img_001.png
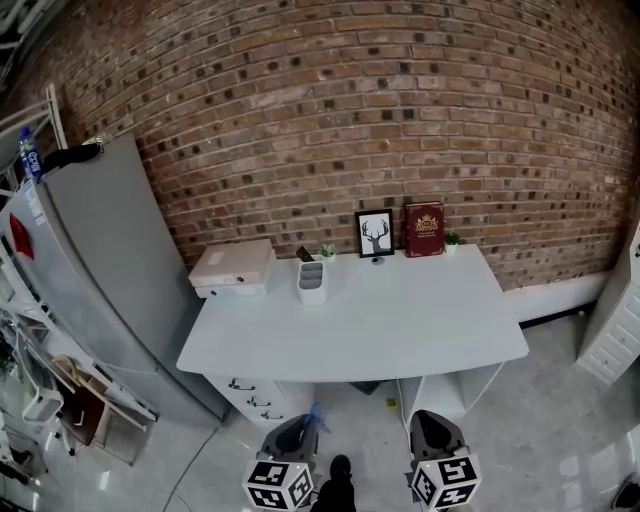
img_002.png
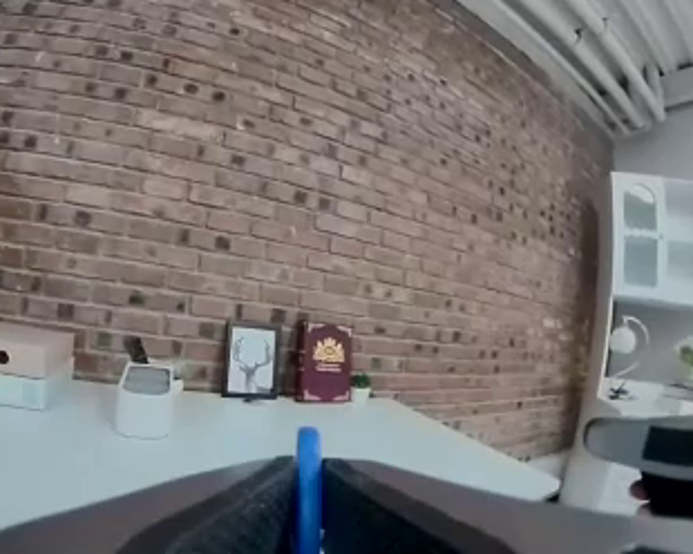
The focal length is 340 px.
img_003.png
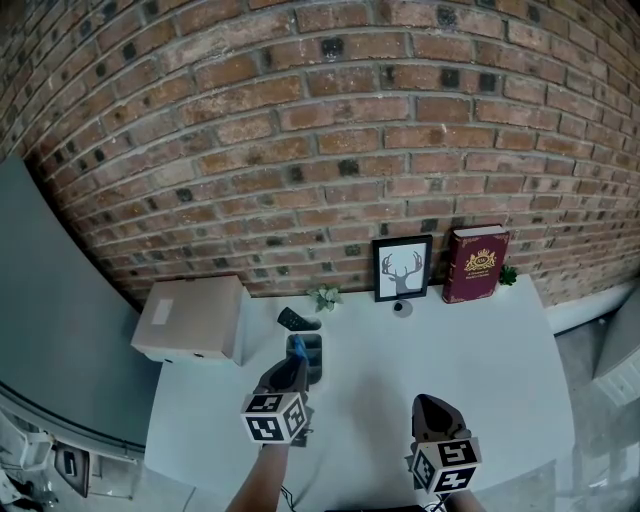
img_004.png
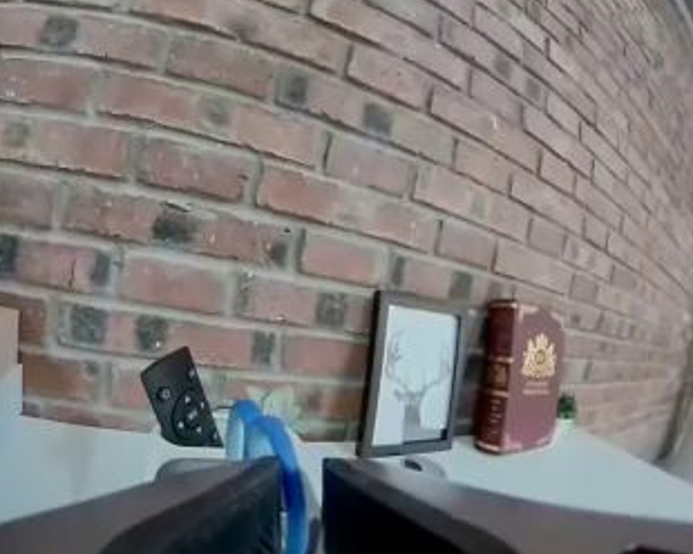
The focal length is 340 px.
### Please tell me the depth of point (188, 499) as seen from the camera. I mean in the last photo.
approximately 65 millimeters

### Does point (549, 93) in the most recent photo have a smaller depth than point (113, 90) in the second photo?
yes

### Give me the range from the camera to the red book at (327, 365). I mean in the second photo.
approximately 932 millimeters

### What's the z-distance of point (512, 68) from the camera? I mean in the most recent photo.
approximately 491 millimeters

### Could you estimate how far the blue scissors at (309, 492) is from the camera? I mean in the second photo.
approximately 94 millimeters

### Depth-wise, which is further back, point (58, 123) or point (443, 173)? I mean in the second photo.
point (443, 173)

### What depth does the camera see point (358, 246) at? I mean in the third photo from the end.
approximately 1081 millimeters

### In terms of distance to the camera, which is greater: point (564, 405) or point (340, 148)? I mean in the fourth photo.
point (564, 405)

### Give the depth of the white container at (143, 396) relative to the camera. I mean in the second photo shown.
approximately 493 millimeters

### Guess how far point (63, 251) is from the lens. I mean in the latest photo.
approximately 265 millimeters

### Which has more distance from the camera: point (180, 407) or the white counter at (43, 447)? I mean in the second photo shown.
point (180, 407)

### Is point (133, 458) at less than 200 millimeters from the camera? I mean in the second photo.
no

